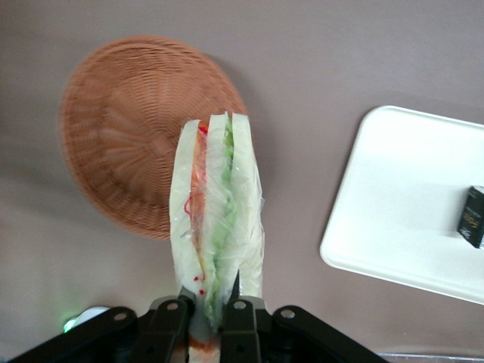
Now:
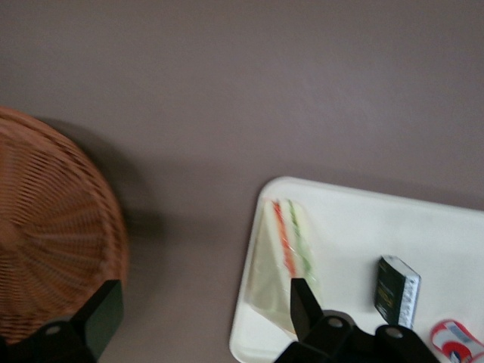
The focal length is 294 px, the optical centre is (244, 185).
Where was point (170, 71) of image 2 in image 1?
[295, 8]
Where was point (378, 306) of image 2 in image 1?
[462, 230]
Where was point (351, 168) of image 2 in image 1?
[453, 99]
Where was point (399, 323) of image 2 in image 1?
[481, 242]
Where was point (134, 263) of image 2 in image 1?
hidden
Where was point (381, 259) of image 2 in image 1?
[471, 188]
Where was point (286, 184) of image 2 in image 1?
[387, 112]
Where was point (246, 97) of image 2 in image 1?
[361, 31]
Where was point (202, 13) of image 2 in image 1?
out of view
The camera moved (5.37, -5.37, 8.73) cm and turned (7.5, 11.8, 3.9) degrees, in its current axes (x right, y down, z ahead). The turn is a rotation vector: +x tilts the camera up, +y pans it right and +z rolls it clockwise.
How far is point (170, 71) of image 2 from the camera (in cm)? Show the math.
In image 1: (295, 8)
Lens distortion: small
With the camera's turn undone = (295, 8) rotated by (-7.5, -11.8, -3.9) degrees = (223, 58)
Disparity in x = 223 − 170 = 53 px
Pixels from centre = 223 − 244 = -21 px
Depth = (focal length × move right − pixels from centre × move ahead) / disparity = (294 × 5.37 − (-21) × 8.73) / 53 = (1578.78 − (-183.33)) / 53 = 1762.11 / 53 = 33.2 cm
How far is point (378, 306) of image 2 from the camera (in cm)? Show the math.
In image 1: (462, 230)
Lens distortion: small
With the camera's turn undone = (462, 230) rotated by (-7.5, -11.8, -3.9) degrees = (387, 251)
Disparity in y = 251 − 306 = -55 px
Pixels from centre = 251 − 185 = 66 px
Depth = (focal length × move down − pixels from centre × move ahead) / disparity = (294 × (-5.37) − 66 × 8.73) / (-55) = (-1578.78 − 576.18) / (-55) = -2154.96 / (-55) = 39.2 cm
